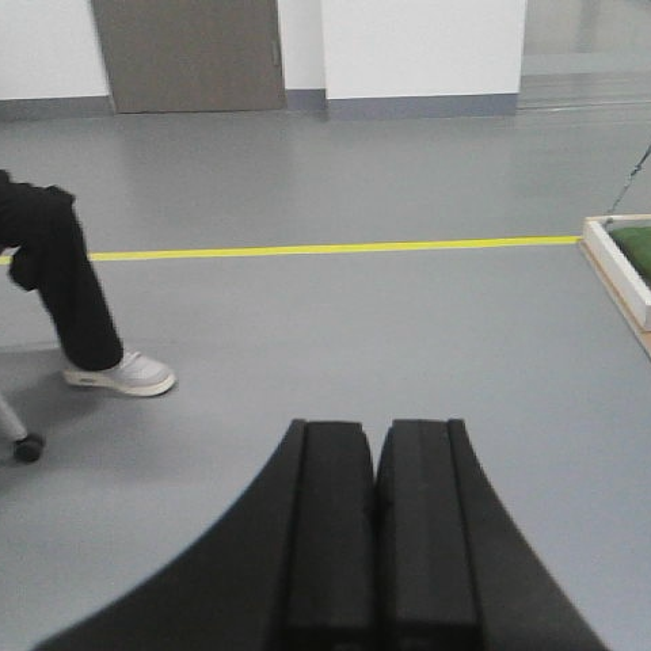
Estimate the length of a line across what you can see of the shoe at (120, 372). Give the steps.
True size ≈ 8.8 cm
Edges: (117, 391), (123, 354)
Size in the image = √((123 − 117)² + (391 − 354)²) = 37 px
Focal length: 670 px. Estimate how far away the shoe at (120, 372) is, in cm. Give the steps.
Depth = focal length × true size / size in the image = 670 × 8.8 / 37 = 159.4 cm
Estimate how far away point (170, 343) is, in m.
1.762
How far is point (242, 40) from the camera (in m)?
3.488
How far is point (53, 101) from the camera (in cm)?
365.3
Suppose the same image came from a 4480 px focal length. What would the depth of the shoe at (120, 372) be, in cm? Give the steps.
Depth = focal length × true size / size in the image = 4480 × 8.8 / 37 = 1065.5 cm
